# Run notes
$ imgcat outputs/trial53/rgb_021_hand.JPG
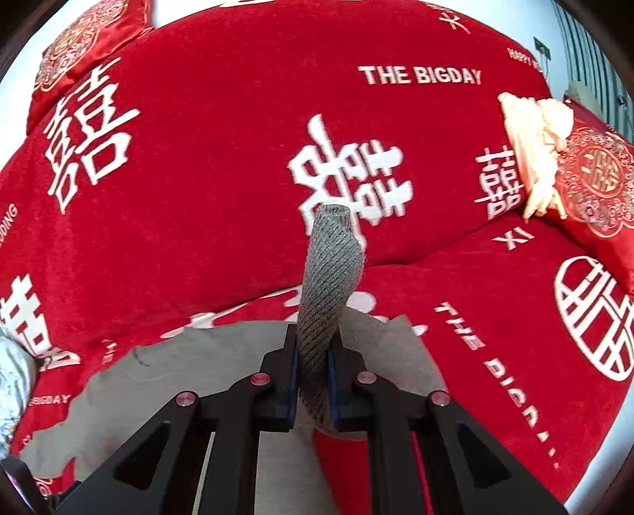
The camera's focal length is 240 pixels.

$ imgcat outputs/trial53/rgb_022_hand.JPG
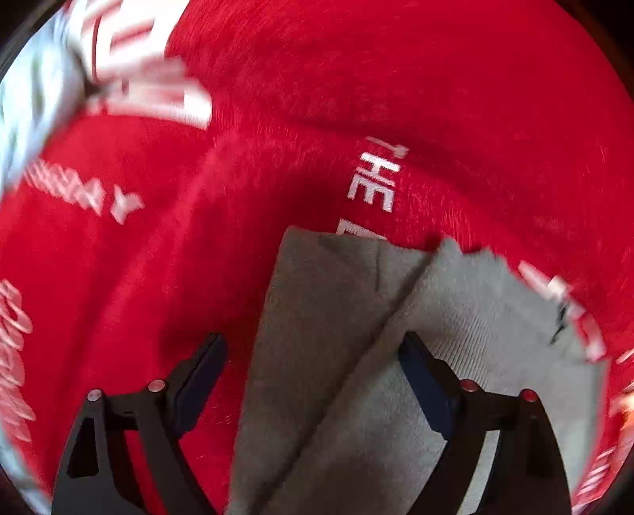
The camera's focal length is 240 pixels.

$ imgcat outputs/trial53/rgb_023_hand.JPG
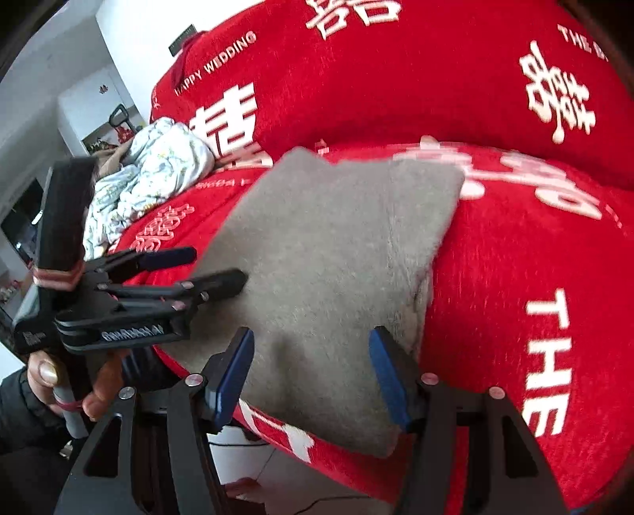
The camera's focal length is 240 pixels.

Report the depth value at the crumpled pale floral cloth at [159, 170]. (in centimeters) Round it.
Roughly 64 centimetres.
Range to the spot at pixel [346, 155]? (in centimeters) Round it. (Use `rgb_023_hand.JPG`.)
Roughly 47 centimetres.
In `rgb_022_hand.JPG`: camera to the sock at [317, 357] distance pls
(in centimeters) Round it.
Roughly 11 centimetres.
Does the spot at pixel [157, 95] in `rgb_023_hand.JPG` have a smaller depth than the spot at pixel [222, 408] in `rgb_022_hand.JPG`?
No.
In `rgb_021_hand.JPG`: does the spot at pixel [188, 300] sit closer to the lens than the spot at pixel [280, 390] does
No.
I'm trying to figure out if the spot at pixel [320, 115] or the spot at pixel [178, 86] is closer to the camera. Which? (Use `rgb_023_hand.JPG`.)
The spot at pixel [320, 115].
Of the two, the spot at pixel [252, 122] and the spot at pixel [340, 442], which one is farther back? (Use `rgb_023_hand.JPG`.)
The spot at pixel [252, 122].
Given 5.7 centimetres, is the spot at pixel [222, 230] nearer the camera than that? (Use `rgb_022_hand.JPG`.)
No.
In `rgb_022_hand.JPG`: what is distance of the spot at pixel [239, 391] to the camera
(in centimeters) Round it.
Roughly 11 centimetres.
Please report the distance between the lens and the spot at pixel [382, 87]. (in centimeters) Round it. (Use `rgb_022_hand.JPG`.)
Roughly 11 centimetres.
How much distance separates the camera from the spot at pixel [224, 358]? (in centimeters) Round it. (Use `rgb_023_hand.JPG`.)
Roughly 9 centimetres.
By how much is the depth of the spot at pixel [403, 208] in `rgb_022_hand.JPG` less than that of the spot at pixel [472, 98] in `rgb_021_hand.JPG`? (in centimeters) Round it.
16 centimetres.
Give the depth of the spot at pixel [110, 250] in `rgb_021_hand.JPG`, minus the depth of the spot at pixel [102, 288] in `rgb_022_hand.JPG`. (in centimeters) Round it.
16 centimetres.
